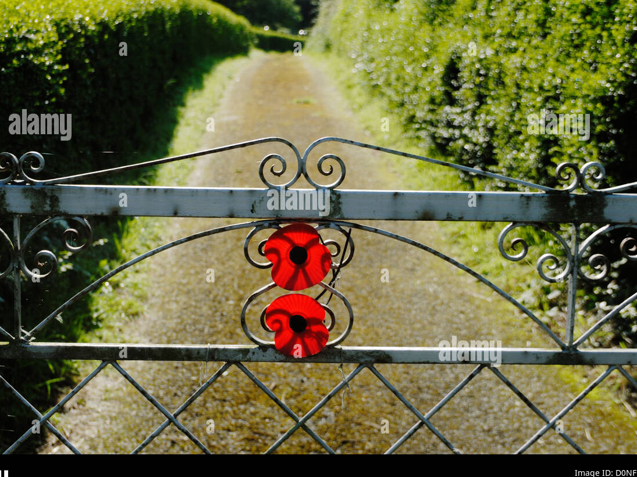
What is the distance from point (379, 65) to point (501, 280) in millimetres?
7184

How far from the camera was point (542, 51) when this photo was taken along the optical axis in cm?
525

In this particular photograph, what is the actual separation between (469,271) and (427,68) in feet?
22.0

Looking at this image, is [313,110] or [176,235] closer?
[176,235]

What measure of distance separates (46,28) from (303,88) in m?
10.7

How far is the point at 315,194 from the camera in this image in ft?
6.58

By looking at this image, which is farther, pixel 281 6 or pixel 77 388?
pixel 281 6

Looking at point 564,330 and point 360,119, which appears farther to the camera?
point 360,119

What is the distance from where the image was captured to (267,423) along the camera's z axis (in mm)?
3782

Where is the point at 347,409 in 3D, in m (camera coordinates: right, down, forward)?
(0.18, 1.11, 3.97)

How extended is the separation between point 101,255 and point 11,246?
371 centimetres

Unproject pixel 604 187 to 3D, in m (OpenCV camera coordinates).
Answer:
(2.05, -0.37, 4.43)

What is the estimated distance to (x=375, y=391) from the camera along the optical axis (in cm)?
416

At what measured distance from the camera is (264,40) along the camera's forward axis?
137 feet

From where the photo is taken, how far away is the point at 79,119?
5944mm

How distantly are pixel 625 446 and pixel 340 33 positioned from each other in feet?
61.2

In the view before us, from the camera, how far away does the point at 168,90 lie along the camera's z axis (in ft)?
39.0

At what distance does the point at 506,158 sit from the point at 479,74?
4.87 ft

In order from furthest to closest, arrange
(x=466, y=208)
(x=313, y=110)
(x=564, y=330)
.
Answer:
1. (x=313, y=110)
2. (x=564, y=330)
3. (x=466, y=208)

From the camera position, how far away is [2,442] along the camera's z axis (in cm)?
335

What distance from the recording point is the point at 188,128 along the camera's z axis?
33.4 feet

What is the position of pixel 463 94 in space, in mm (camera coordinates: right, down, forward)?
(1664, -1654, 7046)

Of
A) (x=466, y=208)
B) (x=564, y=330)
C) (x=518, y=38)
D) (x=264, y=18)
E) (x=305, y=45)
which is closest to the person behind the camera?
(x=466, y=208)
